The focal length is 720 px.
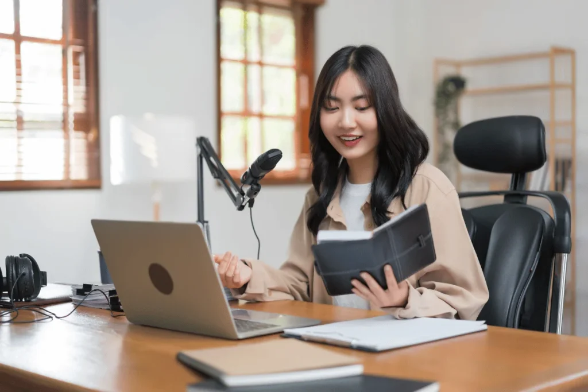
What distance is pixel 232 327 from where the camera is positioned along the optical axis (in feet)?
4.01

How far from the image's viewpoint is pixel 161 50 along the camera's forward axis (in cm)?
367

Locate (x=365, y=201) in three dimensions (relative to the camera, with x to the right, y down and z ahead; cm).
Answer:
(18, 1, 179)

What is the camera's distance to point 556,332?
1.93 m

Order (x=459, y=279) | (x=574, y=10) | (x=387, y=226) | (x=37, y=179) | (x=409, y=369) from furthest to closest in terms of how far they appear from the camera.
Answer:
1. (x=574, y=10)
2. (x=37, y=179)
3. (x=459, y=279)
4. (x=387, y=226)
5. (x=409, y=369)

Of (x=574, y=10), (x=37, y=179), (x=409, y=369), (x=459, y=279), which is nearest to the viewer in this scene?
(x=409, y=369)

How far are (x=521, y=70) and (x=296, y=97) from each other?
1400 millimetres

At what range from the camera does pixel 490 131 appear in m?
2.01

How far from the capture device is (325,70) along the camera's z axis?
5.76 feet

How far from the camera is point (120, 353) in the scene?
116 cm

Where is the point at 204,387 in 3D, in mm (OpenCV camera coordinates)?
(-110, 233, 876)

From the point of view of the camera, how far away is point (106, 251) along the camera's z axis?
1.38m

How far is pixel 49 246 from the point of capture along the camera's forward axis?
10.7 feet

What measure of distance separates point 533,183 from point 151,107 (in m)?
2.18

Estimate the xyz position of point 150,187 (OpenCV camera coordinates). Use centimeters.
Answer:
(-72, -4, 362)

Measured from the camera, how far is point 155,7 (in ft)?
11.9

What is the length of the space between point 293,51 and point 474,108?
1267 millimetres

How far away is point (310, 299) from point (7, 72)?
1.98m

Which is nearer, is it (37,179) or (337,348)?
(337,348)

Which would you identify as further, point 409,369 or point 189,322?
point 189,322

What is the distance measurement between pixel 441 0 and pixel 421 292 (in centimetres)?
377

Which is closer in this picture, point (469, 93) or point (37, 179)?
point (37, 179)

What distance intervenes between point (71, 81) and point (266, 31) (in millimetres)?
1277
